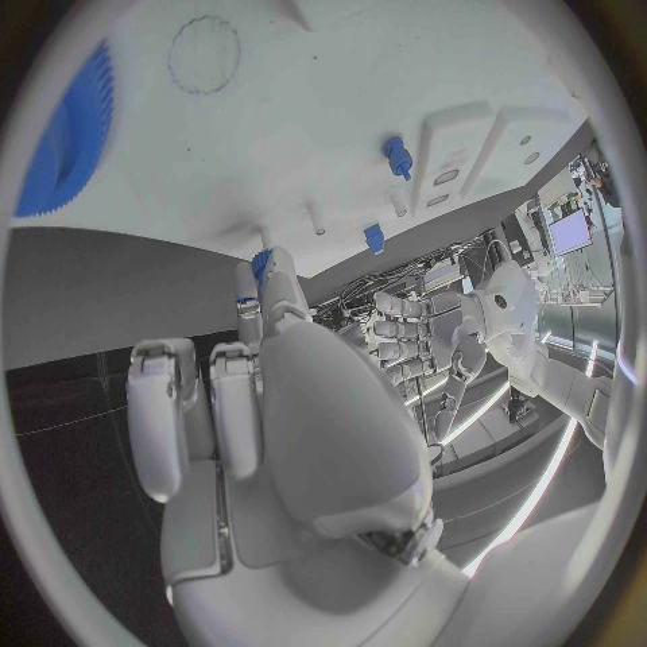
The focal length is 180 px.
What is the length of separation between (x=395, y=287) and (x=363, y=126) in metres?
0.596

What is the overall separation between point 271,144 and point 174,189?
4.9cm

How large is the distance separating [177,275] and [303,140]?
0.138m

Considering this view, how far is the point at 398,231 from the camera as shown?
0.692 ft

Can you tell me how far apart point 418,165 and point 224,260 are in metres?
0.167

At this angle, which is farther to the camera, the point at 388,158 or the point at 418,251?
the point at 418,251

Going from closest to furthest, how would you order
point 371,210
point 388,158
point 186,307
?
1. point 388,158
2. point 371,210
3. point 186,307

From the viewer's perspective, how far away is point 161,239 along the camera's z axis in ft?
0.276

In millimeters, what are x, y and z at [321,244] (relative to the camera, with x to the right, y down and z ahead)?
(4, -67, 186)

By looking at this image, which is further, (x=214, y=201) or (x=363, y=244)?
(x=363, y=244)

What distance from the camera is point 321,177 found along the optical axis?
9.7cm

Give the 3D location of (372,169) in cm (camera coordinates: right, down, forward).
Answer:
(3.6, -8.2, 10.1)

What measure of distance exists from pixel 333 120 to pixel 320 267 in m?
0.190

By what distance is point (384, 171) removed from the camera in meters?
0.105

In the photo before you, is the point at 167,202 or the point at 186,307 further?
the point at 186,307

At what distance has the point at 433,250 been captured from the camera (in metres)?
0.434

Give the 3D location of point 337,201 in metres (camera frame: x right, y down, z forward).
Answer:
(0.015, -0.074, 0.125)

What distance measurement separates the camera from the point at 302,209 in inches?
4.78

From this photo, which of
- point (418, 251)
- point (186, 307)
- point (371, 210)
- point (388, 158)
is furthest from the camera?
point (418, 251)

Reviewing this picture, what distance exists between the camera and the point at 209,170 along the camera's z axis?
64 mm

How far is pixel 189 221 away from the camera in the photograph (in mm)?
85

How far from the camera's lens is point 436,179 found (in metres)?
0.109

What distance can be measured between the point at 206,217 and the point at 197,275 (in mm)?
78
